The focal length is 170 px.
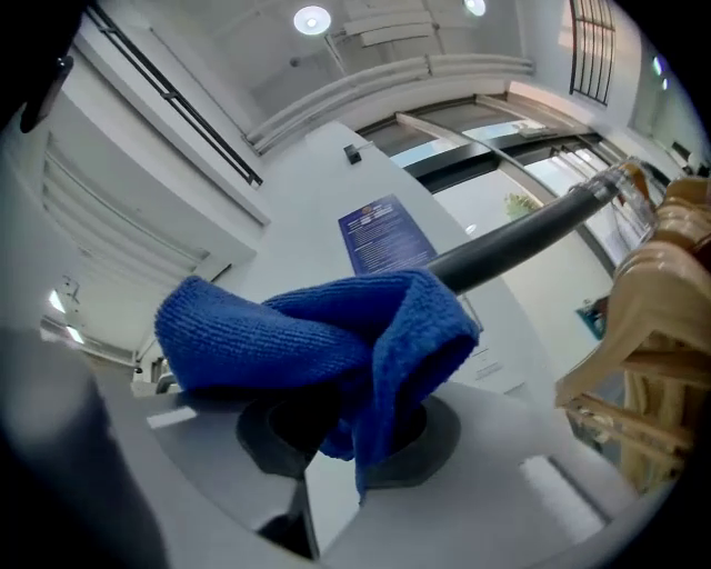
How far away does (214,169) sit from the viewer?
715mm

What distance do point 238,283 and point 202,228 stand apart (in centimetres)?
41.3

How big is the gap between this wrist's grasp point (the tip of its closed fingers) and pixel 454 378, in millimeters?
420

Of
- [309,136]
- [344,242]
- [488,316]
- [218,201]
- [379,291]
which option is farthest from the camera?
[309,136]

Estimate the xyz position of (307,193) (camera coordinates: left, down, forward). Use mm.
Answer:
(342, -615, 1066)

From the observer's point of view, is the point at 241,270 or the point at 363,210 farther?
the point at 241,270

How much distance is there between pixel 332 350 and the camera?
0.069 m

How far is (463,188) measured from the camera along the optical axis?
1048 mm

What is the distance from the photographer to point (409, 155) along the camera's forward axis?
1515mm

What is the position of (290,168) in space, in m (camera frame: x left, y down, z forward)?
(0.682, -1.179, 1.480)

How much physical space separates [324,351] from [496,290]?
550mm

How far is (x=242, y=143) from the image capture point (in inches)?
69.98

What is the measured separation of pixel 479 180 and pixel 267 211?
5.457 feet

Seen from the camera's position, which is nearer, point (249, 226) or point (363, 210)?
point (363, 210)

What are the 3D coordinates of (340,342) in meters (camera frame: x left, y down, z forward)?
(0.007, 0.027, 0.071)

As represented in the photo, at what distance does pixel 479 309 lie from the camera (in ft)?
1.359

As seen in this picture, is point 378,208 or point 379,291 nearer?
point 379,291

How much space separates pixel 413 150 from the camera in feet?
5.013

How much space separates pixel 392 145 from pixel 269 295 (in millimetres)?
2259

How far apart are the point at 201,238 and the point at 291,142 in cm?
225.8

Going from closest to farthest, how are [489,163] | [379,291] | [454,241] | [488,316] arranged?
[379,291] < [488,316] < [454,241] < [489,163]

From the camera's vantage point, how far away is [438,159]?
1.066 meters

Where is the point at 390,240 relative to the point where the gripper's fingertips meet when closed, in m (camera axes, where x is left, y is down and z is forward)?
(-0.137, -0.212, 0.517)

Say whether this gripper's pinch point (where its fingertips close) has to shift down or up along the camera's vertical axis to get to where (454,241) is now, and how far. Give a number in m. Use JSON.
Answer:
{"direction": "up", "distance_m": 0.193}

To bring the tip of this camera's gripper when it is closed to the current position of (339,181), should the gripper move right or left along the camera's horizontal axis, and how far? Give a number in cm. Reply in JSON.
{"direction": "left", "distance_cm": 10.0}

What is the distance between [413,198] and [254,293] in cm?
94.9

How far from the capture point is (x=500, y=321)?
1.239 ft
